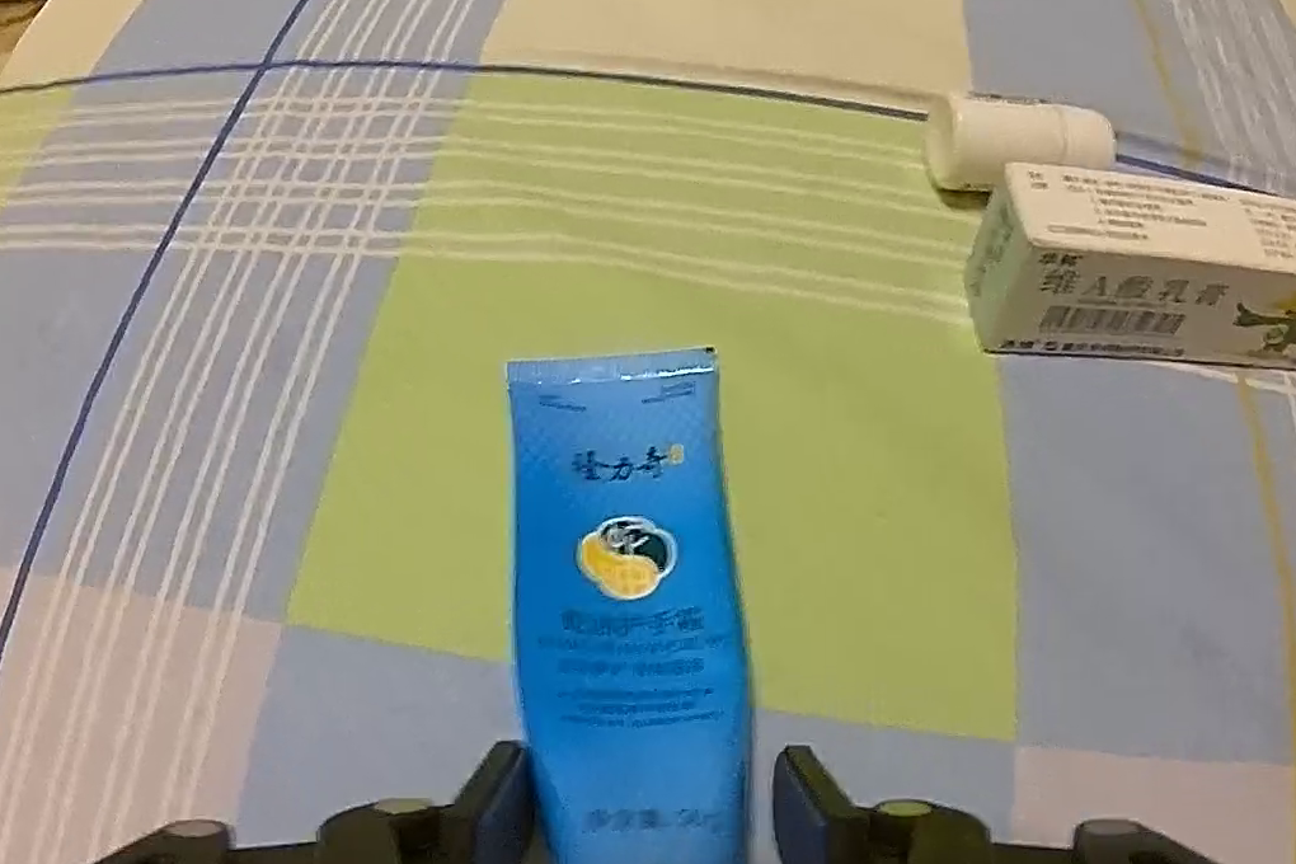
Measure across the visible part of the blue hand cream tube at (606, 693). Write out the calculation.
Actual size ~ 3.8 cm
Edge pixels: (519, 699), (748, 684)
Size in the image = sqrt((748 - 519)**2 + (699 - 684)**2) = 229 px
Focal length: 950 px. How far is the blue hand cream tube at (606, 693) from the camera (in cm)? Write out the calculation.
Distance from the camera = focal length * actual size / size in the image = 950 * 3.8 / 229 = 15.8 cm
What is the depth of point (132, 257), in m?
0.220
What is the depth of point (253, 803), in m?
0.165
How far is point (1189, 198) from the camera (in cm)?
18.1
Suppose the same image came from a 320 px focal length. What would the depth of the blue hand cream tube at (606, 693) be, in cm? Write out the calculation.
Distance from the camera = focal length * actual size / size in the image = 320 * 3.8 / 229 = 5.3 cm
